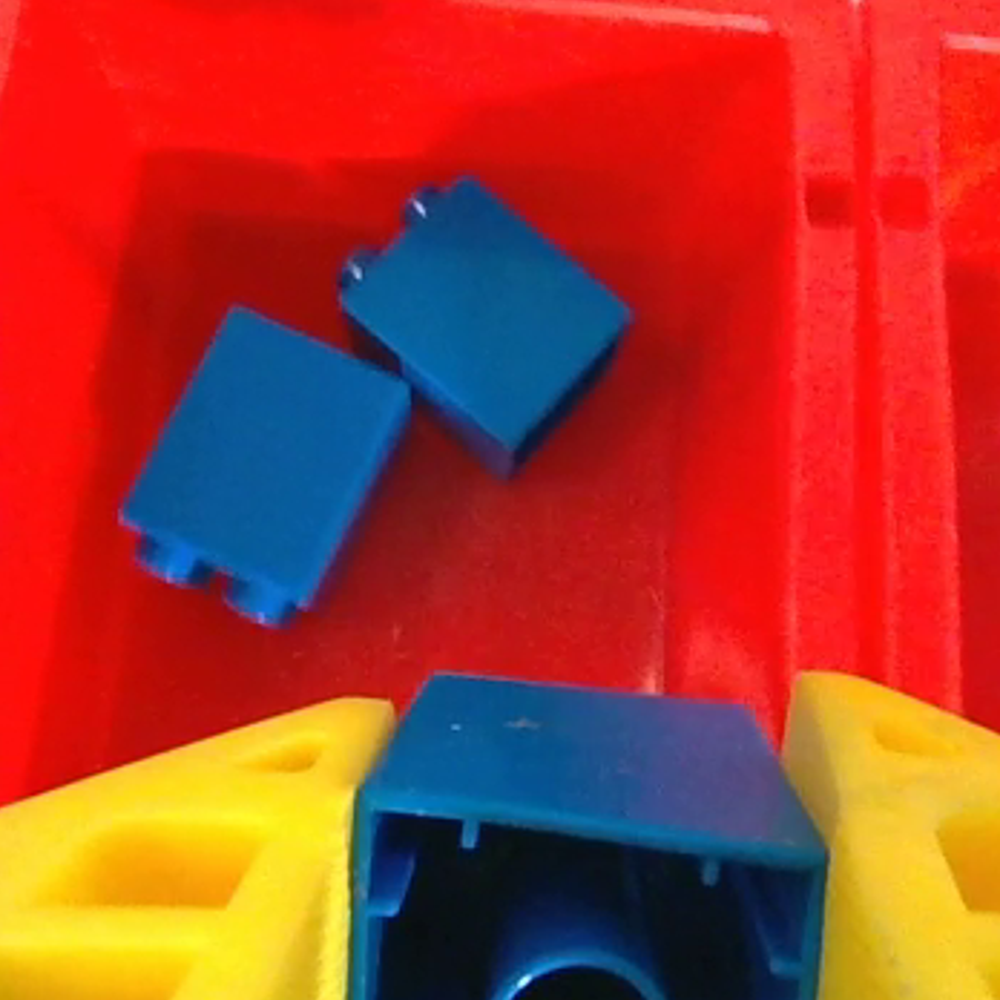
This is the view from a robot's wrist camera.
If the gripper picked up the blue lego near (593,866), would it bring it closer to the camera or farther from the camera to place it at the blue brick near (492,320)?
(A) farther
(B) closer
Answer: (A) farther
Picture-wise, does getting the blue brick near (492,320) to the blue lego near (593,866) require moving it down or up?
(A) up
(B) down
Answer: (B) down
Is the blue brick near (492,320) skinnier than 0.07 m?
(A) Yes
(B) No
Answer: (A) Yes
